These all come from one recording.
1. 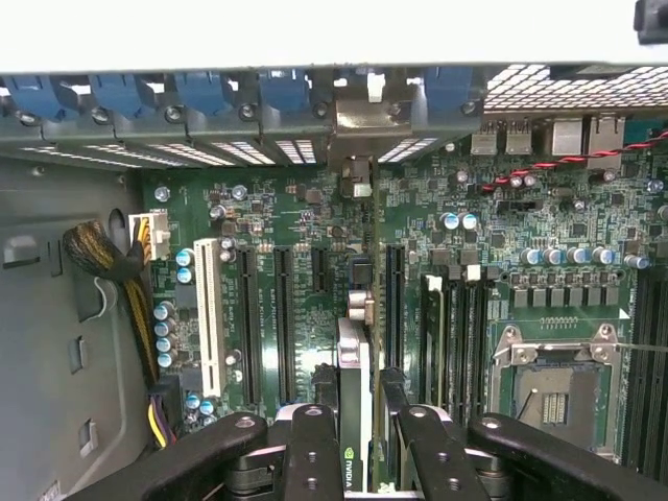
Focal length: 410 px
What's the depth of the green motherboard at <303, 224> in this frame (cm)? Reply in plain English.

About 22.7 cm from the camera.

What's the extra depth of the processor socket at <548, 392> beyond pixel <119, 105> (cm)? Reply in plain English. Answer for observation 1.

13.7 cm, approximately.

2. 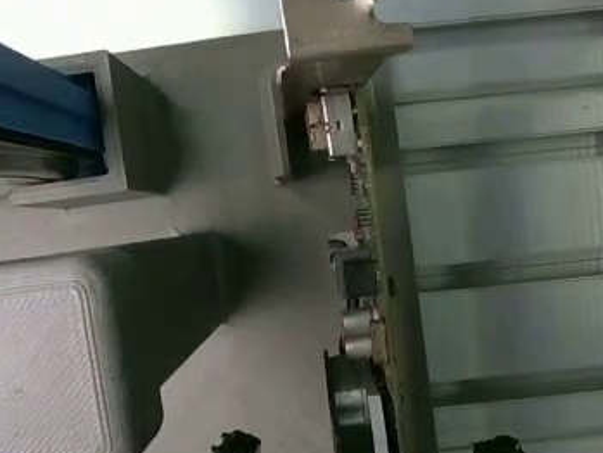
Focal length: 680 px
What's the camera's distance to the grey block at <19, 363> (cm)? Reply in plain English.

That's 8.5 cm.

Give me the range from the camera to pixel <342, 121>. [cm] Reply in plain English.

About 14.5 cm.

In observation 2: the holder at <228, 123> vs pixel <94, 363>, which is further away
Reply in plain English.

The holder at <228, 123> lies farther out.

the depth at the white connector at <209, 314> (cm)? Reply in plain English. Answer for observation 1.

About 22.2 cm.

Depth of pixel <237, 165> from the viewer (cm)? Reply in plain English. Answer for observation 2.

Roughly 22.6 cm.

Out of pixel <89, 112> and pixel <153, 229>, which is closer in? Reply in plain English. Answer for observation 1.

Pixel <89, 112>, I think.

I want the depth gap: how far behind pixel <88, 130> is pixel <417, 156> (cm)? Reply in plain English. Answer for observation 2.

About 4.7 cm further away.

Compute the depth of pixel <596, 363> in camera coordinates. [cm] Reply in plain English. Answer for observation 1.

23.7 cm from the camera.

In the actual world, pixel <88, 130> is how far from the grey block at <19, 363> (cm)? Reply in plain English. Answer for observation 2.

About 10.7 cm.

